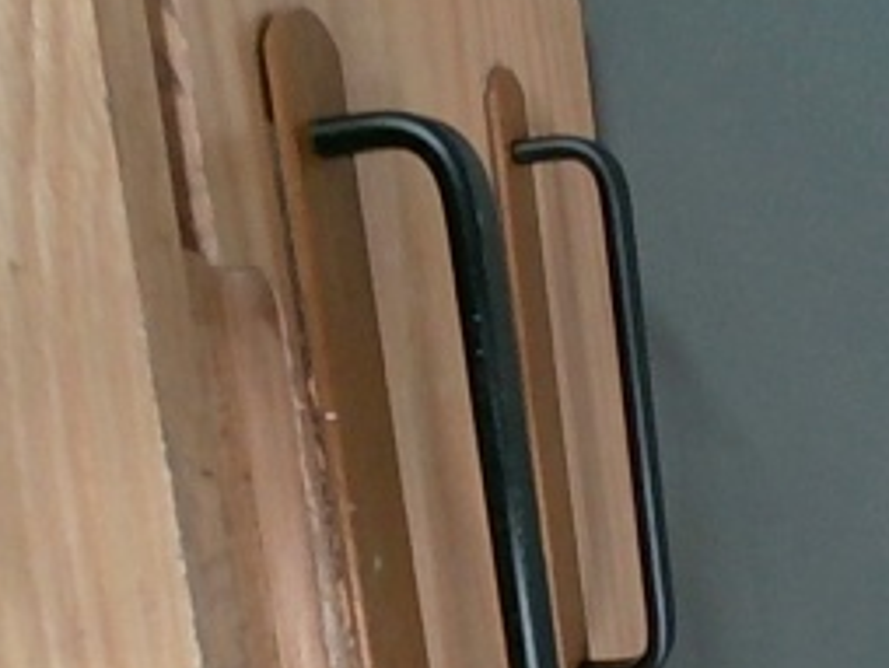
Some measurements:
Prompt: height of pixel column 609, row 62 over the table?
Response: Approx. 0.0 centimetres

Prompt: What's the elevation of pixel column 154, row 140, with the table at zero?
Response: Approx. 32.5 centimetres

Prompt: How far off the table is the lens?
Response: Approx. 51.6 centimetres

